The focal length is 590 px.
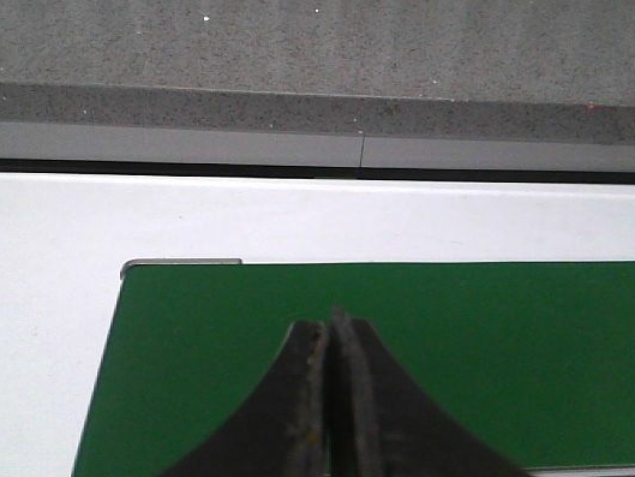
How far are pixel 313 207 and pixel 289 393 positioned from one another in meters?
0.473

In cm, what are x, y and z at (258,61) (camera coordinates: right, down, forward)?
(-5.7, -17.0, 56.5)

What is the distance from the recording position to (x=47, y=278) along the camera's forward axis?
47.8 centimetres

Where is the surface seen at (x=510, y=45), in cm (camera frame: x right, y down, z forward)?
(20.5, -20.5, 61.9)

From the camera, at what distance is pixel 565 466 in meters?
0.310

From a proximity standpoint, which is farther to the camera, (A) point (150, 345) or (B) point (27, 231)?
(B) point (27, 231)

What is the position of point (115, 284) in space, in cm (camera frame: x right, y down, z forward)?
(-16.1, 3.6, 47.7)

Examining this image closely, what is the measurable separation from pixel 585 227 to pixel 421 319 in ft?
0.865

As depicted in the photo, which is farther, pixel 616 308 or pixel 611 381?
pixel 616 308

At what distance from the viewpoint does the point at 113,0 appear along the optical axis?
25.30 inches

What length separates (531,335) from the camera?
0.370 m

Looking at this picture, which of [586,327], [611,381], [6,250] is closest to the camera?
[611,381]

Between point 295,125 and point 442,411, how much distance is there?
1.592 ft

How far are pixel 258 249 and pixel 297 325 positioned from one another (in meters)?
0.399

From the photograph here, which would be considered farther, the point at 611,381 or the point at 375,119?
the point at 375,119

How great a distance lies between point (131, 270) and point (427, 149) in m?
0.318

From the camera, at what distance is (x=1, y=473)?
362mm

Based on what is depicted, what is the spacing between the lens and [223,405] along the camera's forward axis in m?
0.326

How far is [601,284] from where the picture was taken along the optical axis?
40.6cm

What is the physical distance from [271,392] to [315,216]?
462 millimetres

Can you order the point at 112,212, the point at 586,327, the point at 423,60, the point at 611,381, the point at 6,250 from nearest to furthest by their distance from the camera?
the point at 611,381 < the point at 586,327 < the point at 6,250 < the point at 112,212 < the point at 423,60

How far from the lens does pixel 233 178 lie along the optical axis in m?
0.585

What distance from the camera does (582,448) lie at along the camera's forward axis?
0.317 metres
